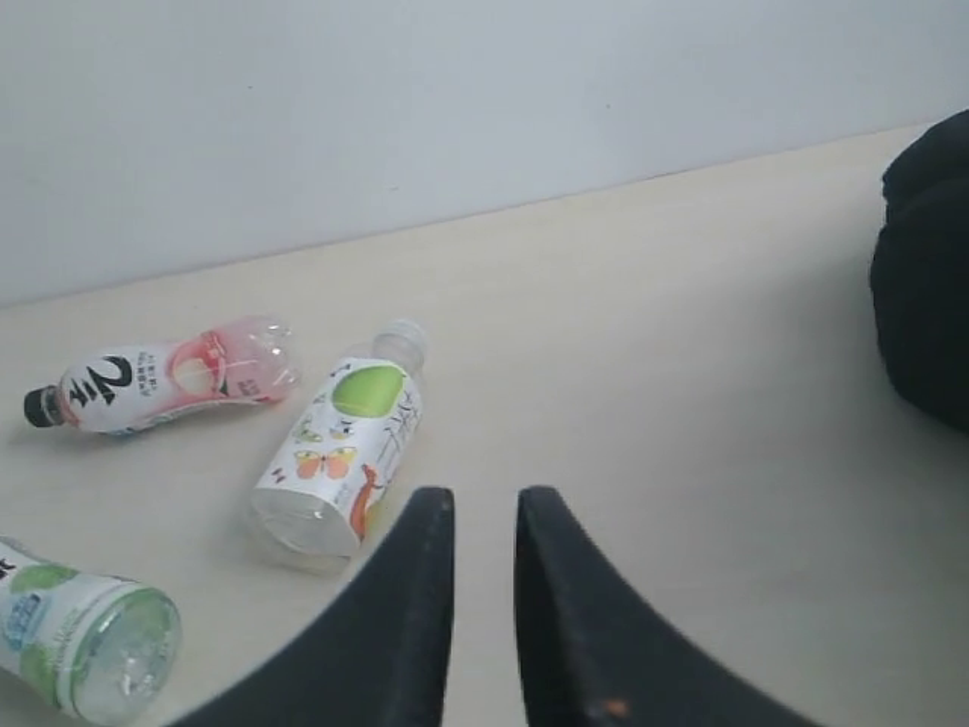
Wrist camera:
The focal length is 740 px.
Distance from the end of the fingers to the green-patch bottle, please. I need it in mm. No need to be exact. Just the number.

336

